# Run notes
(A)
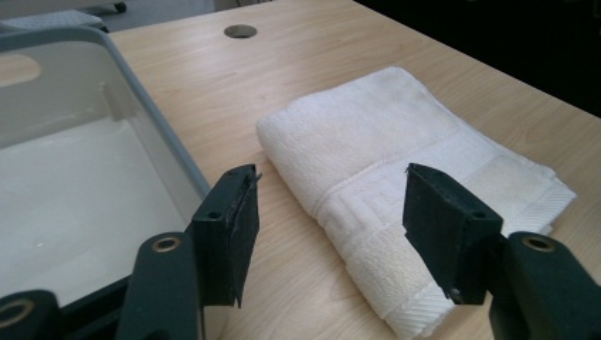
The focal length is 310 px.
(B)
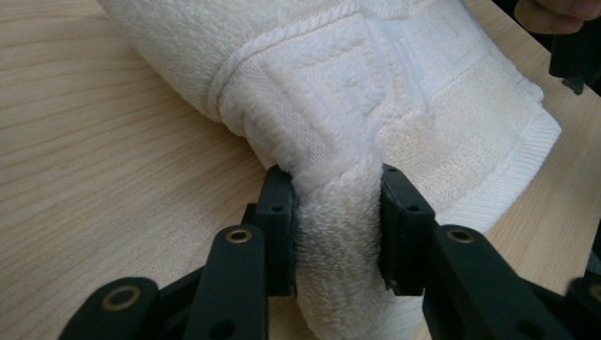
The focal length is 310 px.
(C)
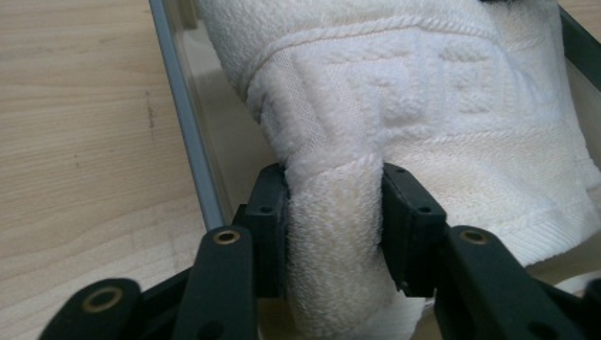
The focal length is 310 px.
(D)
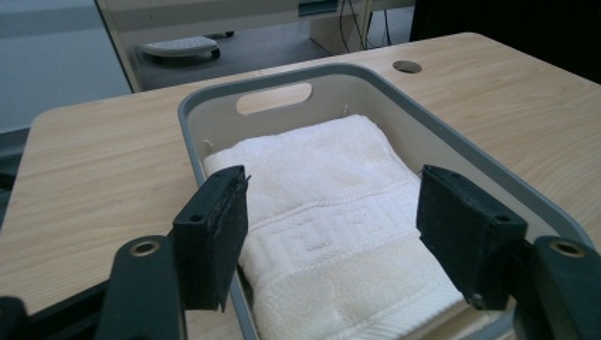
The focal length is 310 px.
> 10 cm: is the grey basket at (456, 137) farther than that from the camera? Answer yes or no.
yes
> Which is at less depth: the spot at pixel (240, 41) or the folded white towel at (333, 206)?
folded white towel at (333, 206)
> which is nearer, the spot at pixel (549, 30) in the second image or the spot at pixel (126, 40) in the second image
spot at pixel (126, 40) in the second image
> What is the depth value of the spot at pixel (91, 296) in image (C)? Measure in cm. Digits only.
5.5
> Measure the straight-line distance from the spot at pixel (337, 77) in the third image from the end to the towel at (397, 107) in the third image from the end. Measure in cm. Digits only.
3.2
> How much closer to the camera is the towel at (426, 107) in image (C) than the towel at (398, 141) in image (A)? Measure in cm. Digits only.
12.9
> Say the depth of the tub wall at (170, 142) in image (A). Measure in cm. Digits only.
16.4
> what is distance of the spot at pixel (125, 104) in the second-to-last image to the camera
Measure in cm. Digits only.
19.7
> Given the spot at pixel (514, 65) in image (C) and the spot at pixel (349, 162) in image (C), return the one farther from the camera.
spot at pixel (514, 65) in image (C)
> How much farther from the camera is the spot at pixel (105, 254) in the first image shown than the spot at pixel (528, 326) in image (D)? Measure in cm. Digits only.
14.7
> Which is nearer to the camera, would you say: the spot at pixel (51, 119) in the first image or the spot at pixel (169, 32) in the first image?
spot at pixel (51, 119) in the first image
